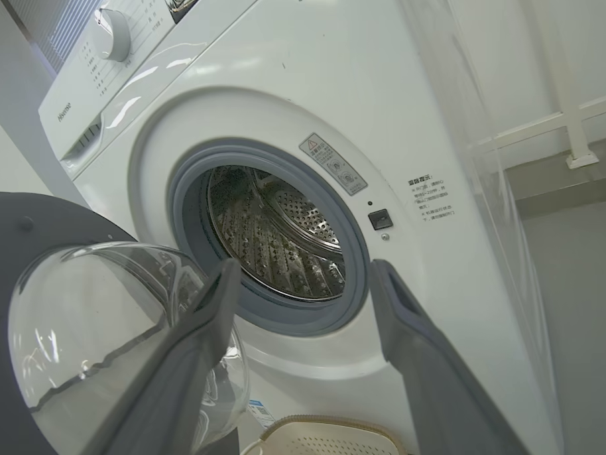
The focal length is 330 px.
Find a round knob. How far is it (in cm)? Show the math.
Position in the image: (110, 31)
Edge pixels: (109, 59), (113, 10)
Apparent size = sqrt((113 - 109)^2 + (59 - 10)^2) = 49 px
Real size: about 5.3 cm
Depth = focal length * real size / apparent size = 330 * 5.3 / 49 = 35.7 cm
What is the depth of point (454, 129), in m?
0.27
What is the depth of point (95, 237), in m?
0.36
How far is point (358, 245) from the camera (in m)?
0.38
